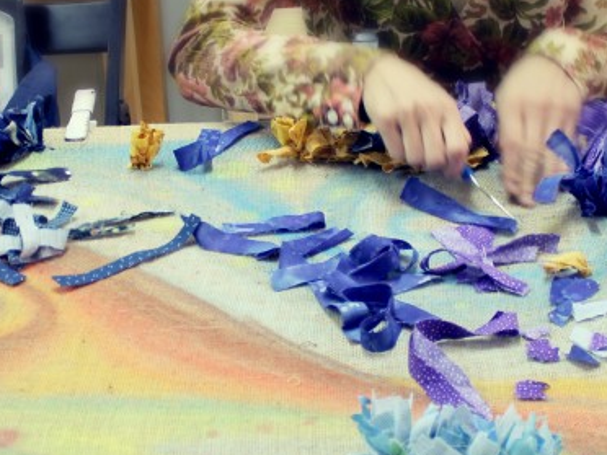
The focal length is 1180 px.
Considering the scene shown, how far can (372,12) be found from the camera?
1.59m

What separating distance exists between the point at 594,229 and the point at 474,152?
7.7 inches

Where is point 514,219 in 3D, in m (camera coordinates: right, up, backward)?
(0.21, 0.01, -1.19)

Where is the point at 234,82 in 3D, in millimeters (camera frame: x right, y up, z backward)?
(-82, 171, -1380)

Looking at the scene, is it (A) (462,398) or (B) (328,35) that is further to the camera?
(B) (328,35)

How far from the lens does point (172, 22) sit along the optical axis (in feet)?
8.59

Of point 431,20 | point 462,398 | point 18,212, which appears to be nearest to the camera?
point 462,398

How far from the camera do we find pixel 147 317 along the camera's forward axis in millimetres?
1036

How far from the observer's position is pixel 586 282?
1.06 meters

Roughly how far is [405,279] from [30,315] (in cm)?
34

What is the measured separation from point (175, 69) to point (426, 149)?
404 millimetres

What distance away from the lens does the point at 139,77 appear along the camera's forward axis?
8.44ft

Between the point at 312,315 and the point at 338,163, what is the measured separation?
0.33 meters

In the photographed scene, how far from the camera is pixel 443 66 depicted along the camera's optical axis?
162 centimetres

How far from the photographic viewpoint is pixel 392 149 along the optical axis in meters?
1.23

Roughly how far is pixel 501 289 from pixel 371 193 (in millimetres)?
241

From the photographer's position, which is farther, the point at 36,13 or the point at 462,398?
the point at 36,13

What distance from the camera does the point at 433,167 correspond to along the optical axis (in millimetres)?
1235

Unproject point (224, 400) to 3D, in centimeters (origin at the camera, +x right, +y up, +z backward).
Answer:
(-6, -13, -92)

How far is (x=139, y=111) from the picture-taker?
2413 mm

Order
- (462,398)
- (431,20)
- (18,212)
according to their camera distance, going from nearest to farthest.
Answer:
(462,398) → (18,212) → (431,20)

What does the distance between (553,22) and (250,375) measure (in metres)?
0.82
